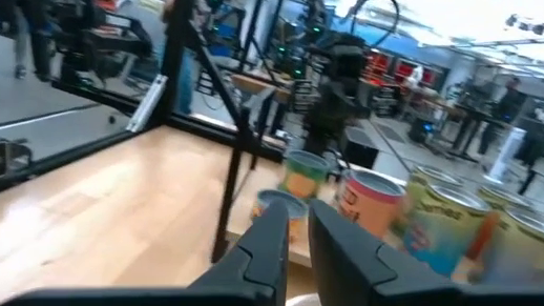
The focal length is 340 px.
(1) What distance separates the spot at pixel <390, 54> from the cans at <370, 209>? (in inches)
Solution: Roughly 178.9 in.
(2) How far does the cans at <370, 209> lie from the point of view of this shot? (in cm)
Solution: It's about 37.9 cm away.
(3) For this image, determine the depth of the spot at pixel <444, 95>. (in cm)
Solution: About 444.9 cm.
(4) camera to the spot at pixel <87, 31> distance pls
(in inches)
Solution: The depth is 30.9 in.
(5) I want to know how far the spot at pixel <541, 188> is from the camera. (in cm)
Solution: 351.7 cm or so.
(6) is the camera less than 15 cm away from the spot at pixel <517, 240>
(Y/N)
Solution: N
